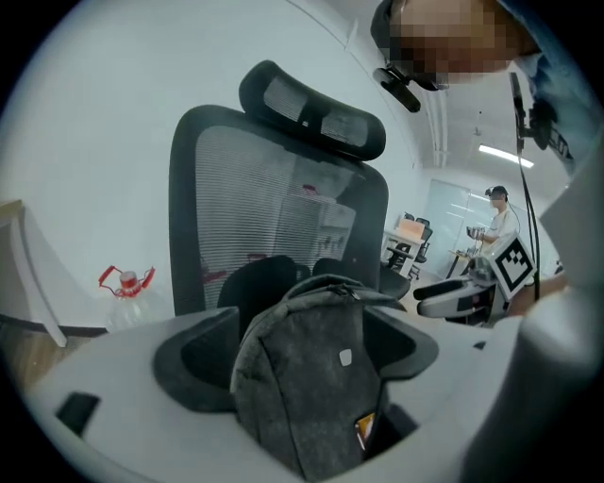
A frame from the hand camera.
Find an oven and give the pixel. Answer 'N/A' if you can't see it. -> N/A
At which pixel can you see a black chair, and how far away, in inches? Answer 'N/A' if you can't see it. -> x=274, y=197, 10.0in
